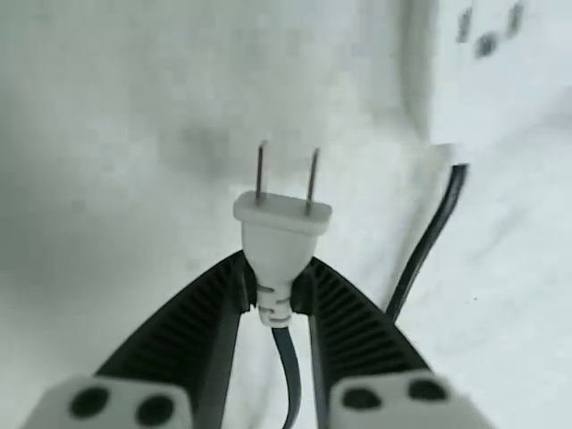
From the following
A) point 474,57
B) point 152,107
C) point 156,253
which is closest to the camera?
point 474,57

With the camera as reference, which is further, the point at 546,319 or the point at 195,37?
the point at 546,319

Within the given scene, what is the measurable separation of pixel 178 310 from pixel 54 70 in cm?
8.7

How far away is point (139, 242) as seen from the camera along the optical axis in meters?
0.154

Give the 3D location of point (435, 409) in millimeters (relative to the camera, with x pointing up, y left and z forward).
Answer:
(-35, -27, 70)

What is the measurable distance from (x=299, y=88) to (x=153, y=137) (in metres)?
0.052

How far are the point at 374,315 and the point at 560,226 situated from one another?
0.096m

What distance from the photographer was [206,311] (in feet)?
0.333

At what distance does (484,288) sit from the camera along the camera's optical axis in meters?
0.161

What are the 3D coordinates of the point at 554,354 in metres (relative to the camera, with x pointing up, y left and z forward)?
(-0.063, -0.118, 0.174)

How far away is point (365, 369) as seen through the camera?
0.273 ft

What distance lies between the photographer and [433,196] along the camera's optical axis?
14.5 cm

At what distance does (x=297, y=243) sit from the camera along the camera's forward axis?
0.114 m

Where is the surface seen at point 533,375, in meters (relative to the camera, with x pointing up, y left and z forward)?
(-0.074, -0.111, 0.179)

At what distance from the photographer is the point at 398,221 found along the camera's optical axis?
14.9 centimetres

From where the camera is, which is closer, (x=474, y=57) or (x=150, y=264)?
(x=474, y=57)

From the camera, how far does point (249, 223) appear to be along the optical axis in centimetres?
11.2

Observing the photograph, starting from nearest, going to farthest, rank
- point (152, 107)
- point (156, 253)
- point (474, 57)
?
point (474, 57) → point (152, 107) → point (156, 253)

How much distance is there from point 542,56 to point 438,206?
0.056m

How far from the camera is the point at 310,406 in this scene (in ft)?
0.618

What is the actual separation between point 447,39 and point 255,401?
165mm

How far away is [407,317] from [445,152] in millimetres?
70
